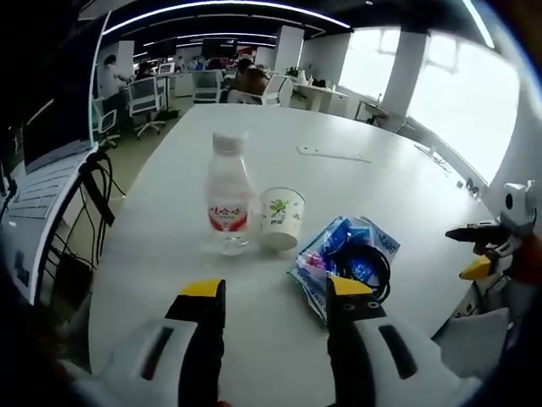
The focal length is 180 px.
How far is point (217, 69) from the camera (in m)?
2.051
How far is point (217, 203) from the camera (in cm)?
17.2
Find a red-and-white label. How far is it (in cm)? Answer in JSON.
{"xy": [230, 218], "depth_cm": 18.5}
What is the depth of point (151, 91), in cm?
165.5
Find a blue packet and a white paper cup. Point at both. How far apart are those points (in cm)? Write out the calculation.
Blue packet: at (313, 266), depth: about 22.3 cm
White paper cup: at (283, 203), depth: about 25.7 cm
Difference across the image: about 9.2 cm
Depth difference = 25.7 - 22.3 = 3.4 cm
Total distance = sqrt(difference across the image^2 + depth difference^2) = sqrt(9.2^2 + 3.4^2) = 9.8 cm
